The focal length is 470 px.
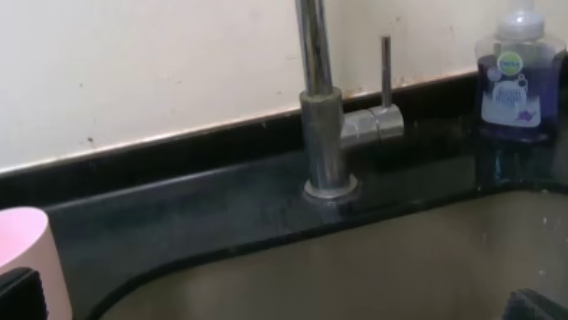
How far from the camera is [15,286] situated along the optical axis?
0.292 ft

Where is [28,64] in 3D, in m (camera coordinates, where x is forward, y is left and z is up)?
(0.448, 0.249, 0.093)

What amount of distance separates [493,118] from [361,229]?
218 mm

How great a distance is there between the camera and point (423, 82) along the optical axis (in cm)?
55.4

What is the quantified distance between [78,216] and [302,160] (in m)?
0.24

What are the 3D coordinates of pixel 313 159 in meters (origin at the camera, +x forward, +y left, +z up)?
(0.437, -0.027, 0.001)

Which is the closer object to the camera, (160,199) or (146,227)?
(146,227)

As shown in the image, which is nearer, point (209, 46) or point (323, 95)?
point (323, 95)

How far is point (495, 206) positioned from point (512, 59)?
0.16 m

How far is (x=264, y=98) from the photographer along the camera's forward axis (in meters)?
0.52

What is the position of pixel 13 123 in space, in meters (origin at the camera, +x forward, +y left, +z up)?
(0.468, 0.274, 0.037)

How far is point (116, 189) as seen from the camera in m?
0.50

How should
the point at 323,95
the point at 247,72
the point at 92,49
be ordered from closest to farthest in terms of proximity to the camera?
the point at 323,95
the point at 92,49
the point at 247,72

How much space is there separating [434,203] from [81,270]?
311 millimetres

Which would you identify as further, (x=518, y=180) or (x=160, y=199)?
(x=160, y=199)

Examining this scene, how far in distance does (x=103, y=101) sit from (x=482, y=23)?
17.12 inches

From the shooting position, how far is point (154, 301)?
0.39 meters

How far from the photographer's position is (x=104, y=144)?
0.50m

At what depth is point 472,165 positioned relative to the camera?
46.8 cm

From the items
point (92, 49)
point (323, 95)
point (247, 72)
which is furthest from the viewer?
point (247, 72)

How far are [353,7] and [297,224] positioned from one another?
9.73 inches

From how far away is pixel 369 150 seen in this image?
0.52 m

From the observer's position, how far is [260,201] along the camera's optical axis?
0.45m
